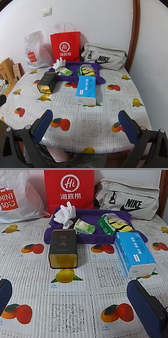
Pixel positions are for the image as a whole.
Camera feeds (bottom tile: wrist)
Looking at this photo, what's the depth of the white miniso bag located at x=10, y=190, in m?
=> Somewhere near 0.444 m.
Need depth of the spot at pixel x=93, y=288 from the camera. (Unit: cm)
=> It's about 36.1 cm away.
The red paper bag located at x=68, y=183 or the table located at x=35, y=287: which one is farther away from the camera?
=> The red paper bag sits farther back.
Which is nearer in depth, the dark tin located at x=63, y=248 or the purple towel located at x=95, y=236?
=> Closer: the dark tin
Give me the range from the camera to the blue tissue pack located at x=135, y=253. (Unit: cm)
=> Roughly 38.6 cm.
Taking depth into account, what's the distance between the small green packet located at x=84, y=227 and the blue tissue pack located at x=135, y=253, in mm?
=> Estimated: 213 mm.
